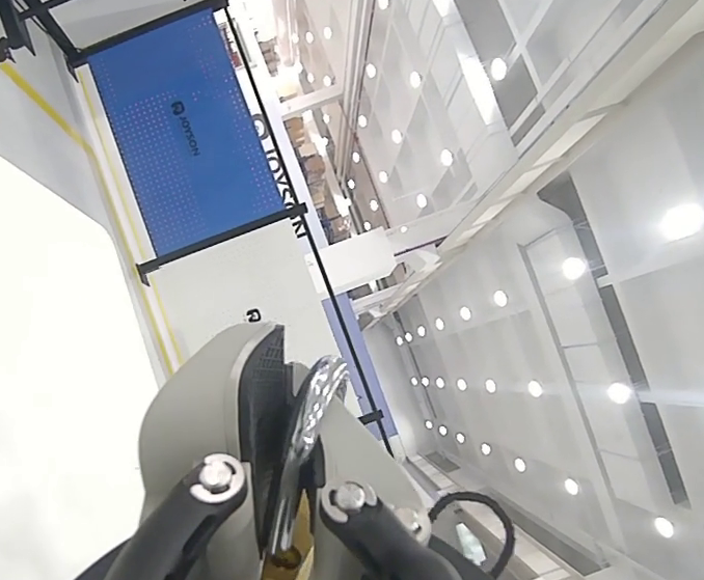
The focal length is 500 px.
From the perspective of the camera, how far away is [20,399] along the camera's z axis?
0.316m

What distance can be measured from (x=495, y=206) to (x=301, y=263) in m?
2.919

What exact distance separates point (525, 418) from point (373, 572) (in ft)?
21.281

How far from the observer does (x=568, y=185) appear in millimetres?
5073

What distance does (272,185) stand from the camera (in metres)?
3.245

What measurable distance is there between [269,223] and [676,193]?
10.414 ft

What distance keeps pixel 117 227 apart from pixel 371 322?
4.258 meters

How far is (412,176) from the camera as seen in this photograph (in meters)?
6.296

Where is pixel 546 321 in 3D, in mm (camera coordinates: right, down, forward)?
(2041, 339, 5469)

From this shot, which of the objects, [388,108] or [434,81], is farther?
[388,108]

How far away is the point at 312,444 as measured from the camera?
0.367 feet

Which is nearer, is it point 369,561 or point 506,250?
point 369,561

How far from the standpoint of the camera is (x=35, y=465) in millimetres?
304

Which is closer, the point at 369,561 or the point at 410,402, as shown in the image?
the point at 369,561

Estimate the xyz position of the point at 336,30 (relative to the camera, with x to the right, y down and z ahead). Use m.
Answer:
(-0.181, -2.800, 5.862)

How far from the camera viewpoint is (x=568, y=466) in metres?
5.588

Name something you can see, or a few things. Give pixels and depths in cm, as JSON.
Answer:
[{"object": "shackle", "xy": [316, 405], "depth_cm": 11.5}]

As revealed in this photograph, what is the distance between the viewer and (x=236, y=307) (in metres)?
3.063
